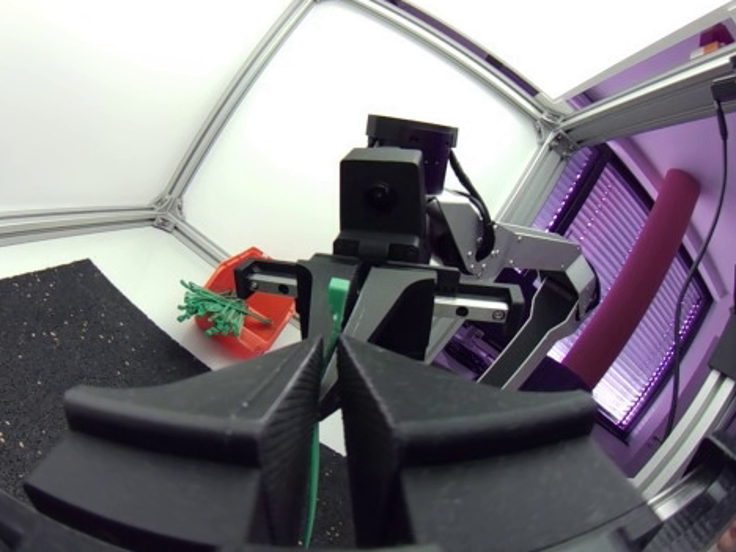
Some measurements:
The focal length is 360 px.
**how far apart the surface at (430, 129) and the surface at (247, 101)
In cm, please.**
71.2 centimetres

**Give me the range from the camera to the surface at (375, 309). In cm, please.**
14.9 centimetres

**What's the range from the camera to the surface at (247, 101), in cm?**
76.5 centimetres

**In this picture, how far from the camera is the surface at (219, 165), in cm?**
79.9 centimetres

